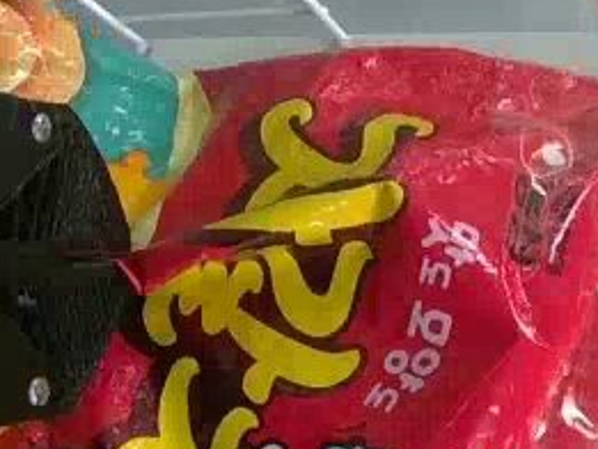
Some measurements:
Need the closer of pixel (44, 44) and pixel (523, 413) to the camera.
Pixel (523, 413).
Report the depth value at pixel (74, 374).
Roughly 14.9 cm.
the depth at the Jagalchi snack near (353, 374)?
Roughly 14.7 cm.
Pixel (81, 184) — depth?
Roughly 15.6 cm.
